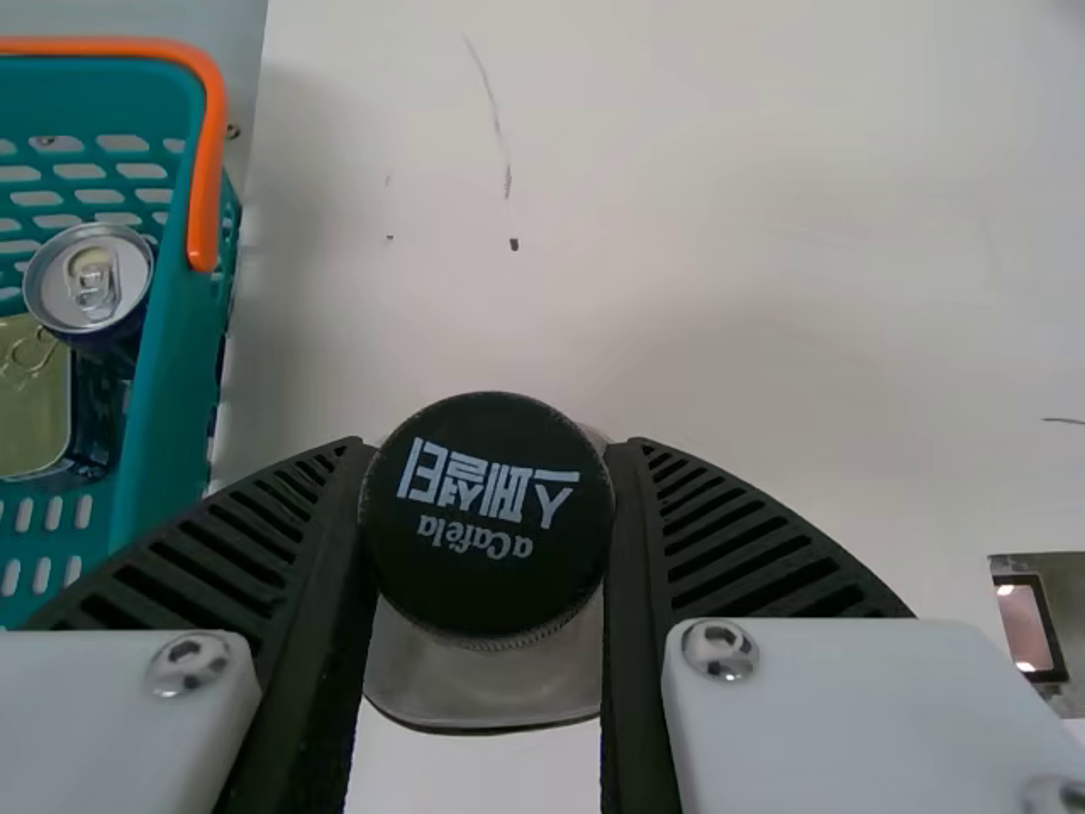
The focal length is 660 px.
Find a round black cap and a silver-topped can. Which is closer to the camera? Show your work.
Round black cap: at (487, 499), depth ~ 10.1 cm
Silver-topped can: at (89, 278), depth ~ 28.7 cm
Compare the depths: 10.1 < 28.7
Closer: round black cap
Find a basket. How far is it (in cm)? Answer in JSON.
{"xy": [111, 122], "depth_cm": 31.9}
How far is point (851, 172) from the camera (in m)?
0.333
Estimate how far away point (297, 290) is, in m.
0.304
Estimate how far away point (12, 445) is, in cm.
36.6
